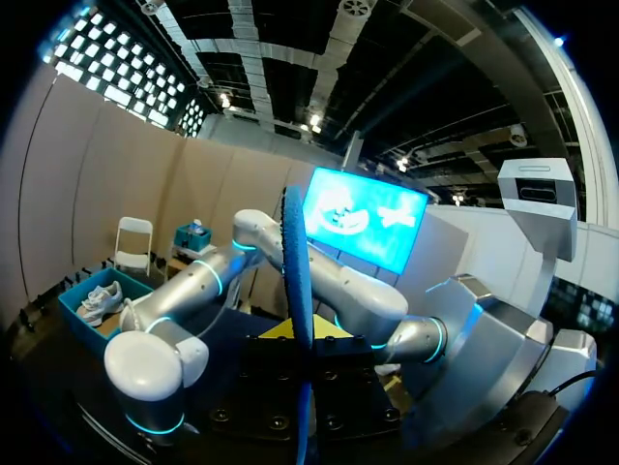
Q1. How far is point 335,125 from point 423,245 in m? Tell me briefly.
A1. It's about 5.19 m.

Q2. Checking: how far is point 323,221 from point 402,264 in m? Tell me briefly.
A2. I'd say 0.77 m.

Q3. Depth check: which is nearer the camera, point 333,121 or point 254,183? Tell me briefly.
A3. Point 254,183 is the nearer one.

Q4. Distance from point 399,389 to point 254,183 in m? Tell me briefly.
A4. Best guess: 2.86 m.

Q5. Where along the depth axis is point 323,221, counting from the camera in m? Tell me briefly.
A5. About 1.80 m.

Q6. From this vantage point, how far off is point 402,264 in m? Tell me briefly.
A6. The camera is 1.43 m from point 402,264.

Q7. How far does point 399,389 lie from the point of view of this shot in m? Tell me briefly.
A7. Its depth is about 1.60 m.

